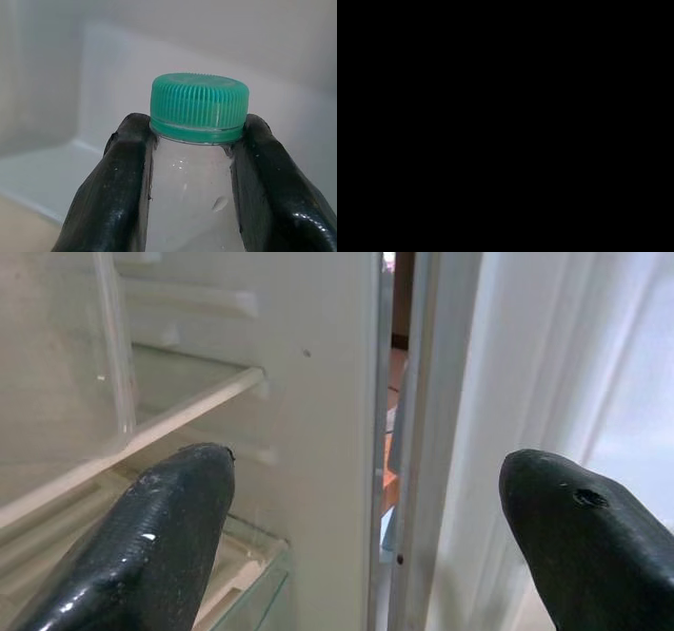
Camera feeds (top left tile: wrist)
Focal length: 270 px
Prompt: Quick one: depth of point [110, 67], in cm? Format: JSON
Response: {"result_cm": 18.4}

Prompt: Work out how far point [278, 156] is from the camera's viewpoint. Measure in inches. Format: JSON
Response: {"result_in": 2.7}

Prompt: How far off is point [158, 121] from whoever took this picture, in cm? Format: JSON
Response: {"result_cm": 8.2}

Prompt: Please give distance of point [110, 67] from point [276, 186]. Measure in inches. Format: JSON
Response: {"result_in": 5.8}

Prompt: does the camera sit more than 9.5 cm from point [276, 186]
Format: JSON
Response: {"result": false}

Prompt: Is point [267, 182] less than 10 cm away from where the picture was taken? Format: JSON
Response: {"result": true}

